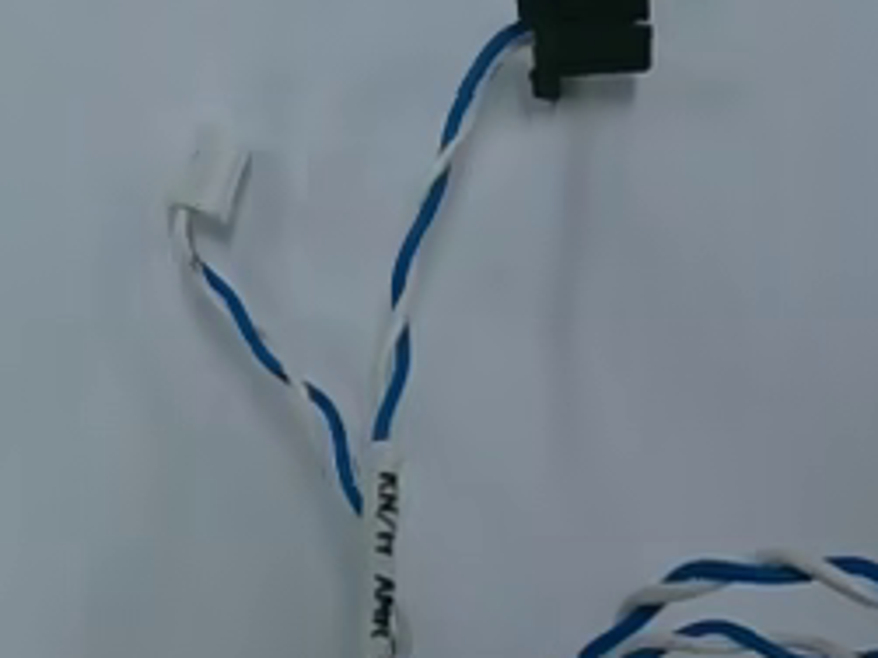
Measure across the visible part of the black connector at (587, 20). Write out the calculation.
Physical size ≈ 1.1 cm
Opposite edges: (521, 25), (650, 16)
Apparent size = √((650 - 521)² + (25 - 16)²) = 129 px
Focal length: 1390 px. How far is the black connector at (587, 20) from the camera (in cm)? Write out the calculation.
Depth = focal length · physical size / apparent size = 1390 · 1.1 / 129 = 11.9 cm
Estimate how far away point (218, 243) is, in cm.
12.5
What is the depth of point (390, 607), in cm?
12.9
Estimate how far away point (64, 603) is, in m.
0.132
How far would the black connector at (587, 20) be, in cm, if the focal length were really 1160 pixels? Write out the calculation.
Depth = focal length · physical size / apparent size = 1160 · 1.1 / 129 = 9.9 cm
